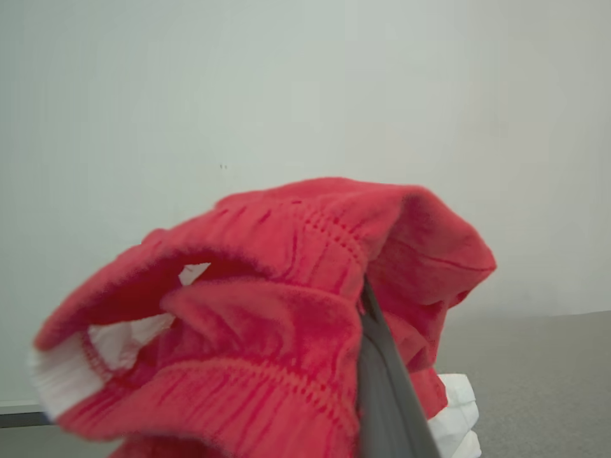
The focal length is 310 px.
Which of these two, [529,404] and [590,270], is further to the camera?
[590,270]

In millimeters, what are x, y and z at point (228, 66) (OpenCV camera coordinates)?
(-137, -292, 596)

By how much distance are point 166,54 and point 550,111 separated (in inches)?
31.90

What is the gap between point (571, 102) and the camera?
0.66 metres

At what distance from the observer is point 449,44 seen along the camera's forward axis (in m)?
0.62

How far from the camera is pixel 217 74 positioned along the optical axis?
23.47 inches

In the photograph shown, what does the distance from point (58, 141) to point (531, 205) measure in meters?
1.00

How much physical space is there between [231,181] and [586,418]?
2.201 ft

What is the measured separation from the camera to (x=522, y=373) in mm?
390

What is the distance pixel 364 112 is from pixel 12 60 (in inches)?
23.77

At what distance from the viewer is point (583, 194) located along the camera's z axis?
0.72 metres

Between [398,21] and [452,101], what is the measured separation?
190mm

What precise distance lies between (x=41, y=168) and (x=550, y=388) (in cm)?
88.9

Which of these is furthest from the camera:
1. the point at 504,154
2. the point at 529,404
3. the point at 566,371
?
the point at 504,154

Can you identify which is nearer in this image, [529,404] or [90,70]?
[529,404]

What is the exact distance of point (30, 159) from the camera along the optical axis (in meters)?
0.59

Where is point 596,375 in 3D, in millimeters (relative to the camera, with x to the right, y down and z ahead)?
(421, 212, 375)

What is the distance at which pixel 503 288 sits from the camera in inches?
30.14

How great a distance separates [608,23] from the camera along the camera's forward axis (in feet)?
2.01

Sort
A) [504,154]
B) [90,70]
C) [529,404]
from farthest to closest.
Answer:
[504,154]
[90,70]
[529,404]

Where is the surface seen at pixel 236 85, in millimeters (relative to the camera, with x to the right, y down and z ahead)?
(-126, -262, 605)

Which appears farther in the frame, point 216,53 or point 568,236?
point 568,236

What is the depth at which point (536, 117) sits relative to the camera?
0.67 meters
